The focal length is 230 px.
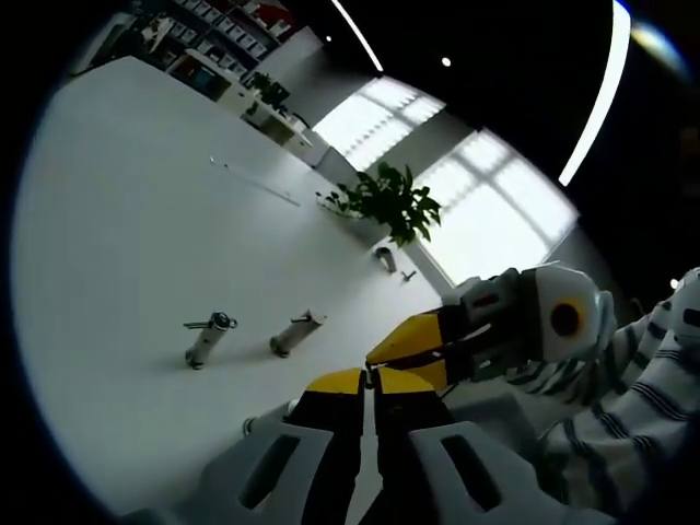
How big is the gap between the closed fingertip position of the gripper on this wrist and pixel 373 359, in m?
0.013

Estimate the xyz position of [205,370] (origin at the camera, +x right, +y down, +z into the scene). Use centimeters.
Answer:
(-12.7, 8.1, 13.9)

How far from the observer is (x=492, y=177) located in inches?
92.11

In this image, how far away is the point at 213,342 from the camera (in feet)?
0.405

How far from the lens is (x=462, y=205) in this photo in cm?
248.2

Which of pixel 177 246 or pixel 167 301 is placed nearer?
pixel 167 301

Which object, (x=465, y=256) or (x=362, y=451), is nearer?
(x=362, y=451)

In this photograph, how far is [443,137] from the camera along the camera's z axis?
2.597 metres

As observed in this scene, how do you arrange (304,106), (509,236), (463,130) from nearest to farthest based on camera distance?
1. (509,236)
2. (463,130)
3. (304,106)

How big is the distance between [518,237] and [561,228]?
60.1 cm

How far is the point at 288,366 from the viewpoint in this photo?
8.61 inches

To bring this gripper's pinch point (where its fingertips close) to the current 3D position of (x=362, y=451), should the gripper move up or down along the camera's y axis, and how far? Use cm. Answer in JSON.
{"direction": "down", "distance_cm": 14.1}

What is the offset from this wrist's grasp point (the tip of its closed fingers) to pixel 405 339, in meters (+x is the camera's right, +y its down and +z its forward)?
(0.020, -0.017, 0.014)

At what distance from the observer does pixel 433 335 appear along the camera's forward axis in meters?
0.131

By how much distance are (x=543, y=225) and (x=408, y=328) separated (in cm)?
279.6

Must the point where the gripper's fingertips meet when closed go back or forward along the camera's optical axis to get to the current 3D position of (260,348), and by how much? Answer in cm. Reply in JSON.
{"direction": "forward", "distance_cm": 9.1}

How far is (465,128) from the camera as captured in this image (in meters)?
2.483

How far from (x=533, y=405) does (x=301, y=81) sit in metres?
6.086

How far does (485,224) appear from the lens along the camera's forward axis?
7.705 ft

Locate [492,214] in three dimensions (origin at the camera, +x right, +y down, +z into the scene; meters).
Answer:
(1.445, -0.610, 2.315)

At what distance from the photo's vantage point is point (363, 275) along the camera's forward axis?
2.137ft

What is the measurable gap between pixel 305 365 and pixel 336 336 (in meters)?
0.096

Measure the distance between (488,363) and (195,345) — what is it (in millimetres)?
210

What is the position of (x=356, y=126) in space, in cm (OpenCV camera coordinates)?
(-15.8, -236.9, 335.6)

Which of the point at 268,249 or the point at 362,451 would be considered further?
the point at 268,249

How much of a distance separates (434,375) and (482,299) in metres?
0.062

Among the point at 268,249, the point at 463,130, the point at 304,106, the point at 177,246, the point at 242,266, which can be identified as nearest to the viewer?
the point at 177,246
